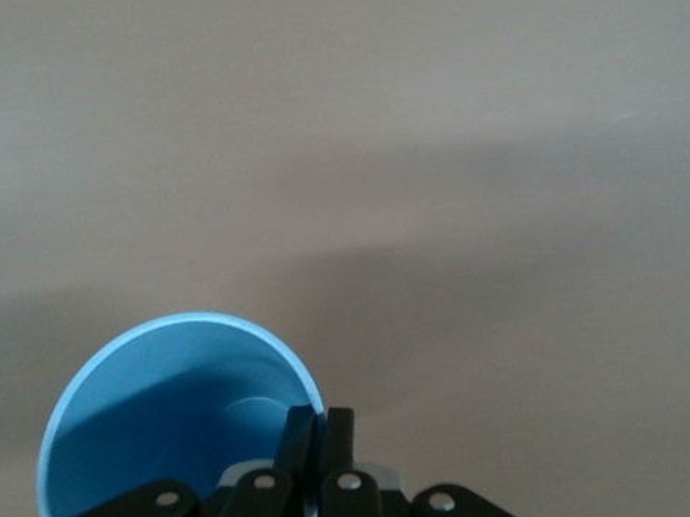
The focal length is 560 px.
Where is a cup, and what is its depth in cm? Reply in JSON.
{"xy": [163, 398], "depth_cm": 18.0}
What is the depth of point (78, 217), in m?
0.291
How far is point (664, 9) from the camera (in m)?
0.346
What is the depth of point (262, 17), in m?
0.296
